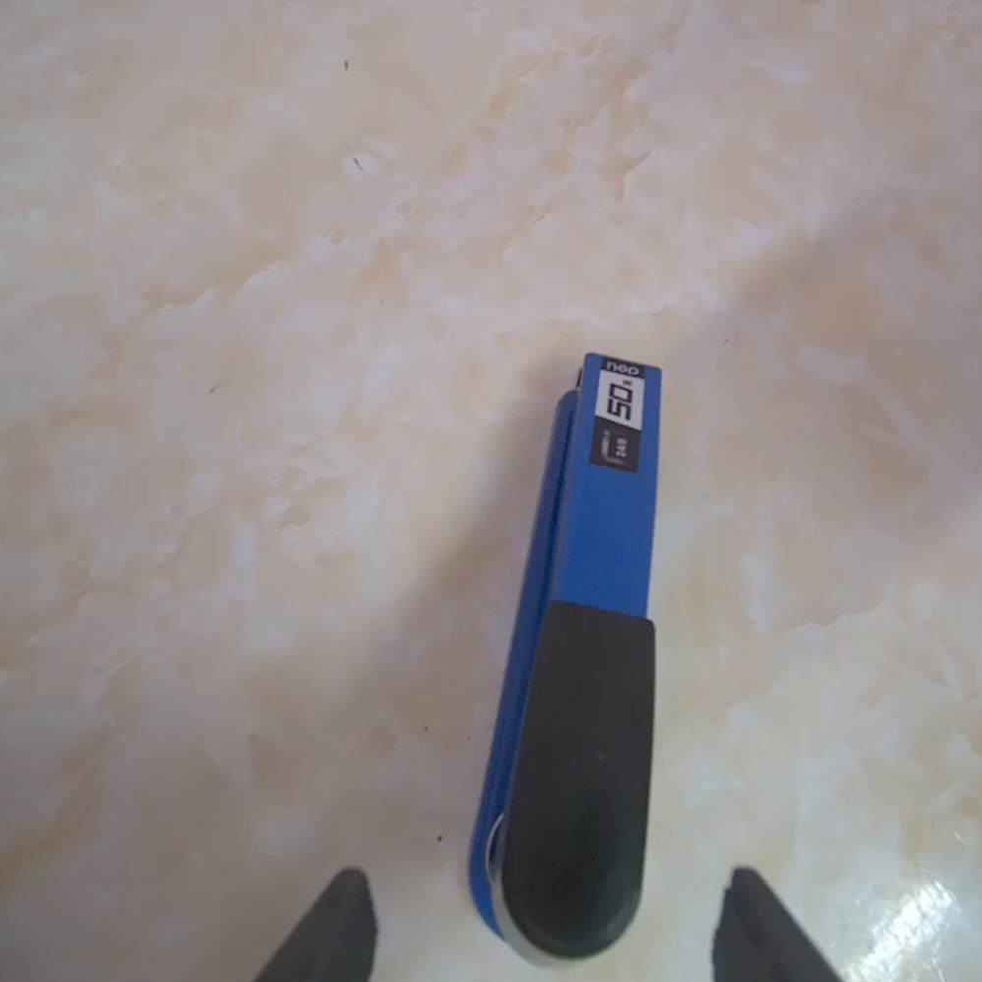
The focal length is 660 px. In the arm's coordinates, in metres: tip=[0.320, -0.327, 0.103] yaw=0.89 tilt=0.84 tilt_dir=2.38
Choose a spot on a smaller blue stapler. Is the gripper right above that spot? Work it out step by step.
Smaller blue stapler: pixel (558, 847)
Where the gripper would land: (525, 885)
Gap right in the picture ~ 0.006 m
Gap up in the picture ~ 0.006 m
Picture right, in the arm's axes = (cos(yaw), sin(yaw)) = (cos(0.89), sin(0.89)) = (0.629, 0.777)
Picture up, in the arm's axes = (-sin(yaw), cos(yaw)) = (-0.777, 0.629)
Move = gap right * picture right + gap up * picture up = 0.006 * (0.629, 0.777) + 0.006 * (-0.777, 0.629) = (-0.001, 0.008) m
Goal = tip + move = (0.320, -0.327) + (-0.001, 0.008) = (0.319, -0.319) m
Distance to move = sqrt((-0.001)**2 + 0.008**2) = 0.008 m
Lined up (within 0.02 m)? 0.008 < 0.02, so yes
